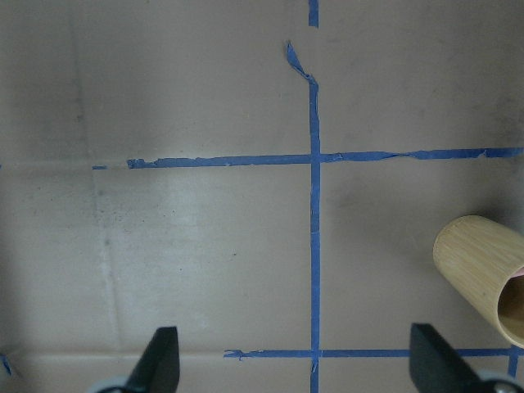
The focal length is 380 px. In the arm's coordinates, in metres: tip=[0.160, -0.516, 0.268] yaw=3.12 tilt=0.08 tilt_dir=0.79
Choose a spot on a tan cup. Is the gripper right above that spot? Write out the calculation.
Tan cup: pixel (477, 253)
Going straight down, the gripper lands at: (288, 212)
Error right in the image ~ 0.172 m
Error up in the image ~ -0.024 m
Image right, in the arm's axes = (cos(yaw), sin(yaw)) = (cos(3.12), sin(3.12)) = (-1.000, 0.022)
Image up, in the arm's axes = (-sin(yaw), cos(yaw)) = (-0.022, -1.000)
Move = error right * image right + error up * image up = 0.172 * (-1.000, 0.022) + (-0.024) * (-0.022, -1.000) = (-0.171, 0.028) m
Goal = tip + move = (0.160, -0.516) + (-0.171, 0.028) = (-0.011, -0.488) m
Length of the move = sqrt((-0.171)**2 + 0.028**2) = 0.173 m
Lined up (within 0.02 m)? 0.173 >= 0.02, so no
